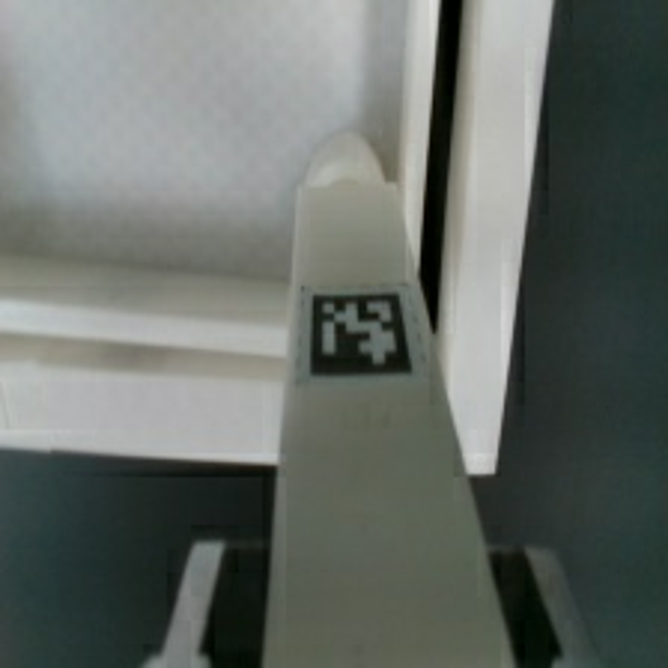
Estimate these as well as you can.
From where the picture was taken, pixel column 90, row 493 is about 22 centimetres away.
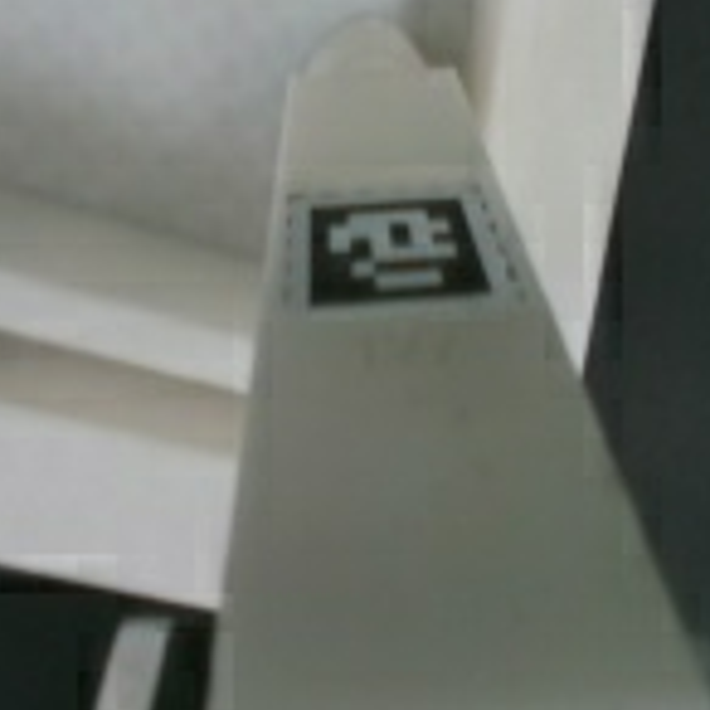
From where the picture was taken, pixel column 235, row 313 is about 15 centimetres away.
